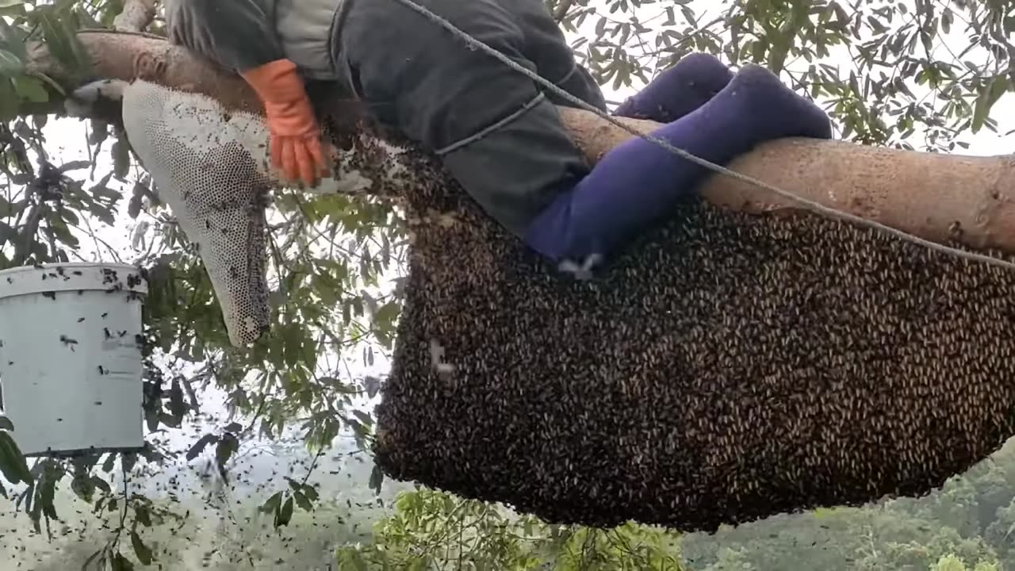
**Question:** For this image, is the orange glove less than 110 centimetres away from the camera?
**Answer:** No

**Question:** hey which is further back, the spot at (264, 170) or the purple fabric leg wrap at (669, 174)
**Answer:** spot at (264, 170)

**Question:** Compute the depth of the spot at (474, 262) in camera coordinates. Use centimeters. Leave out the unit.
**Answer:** 225

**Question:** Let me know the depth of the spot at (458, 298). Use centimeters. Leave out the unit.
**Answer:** 225

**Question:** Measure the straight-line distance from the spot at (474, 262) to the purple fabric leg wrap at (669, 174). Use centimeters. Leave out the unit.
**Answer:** 37

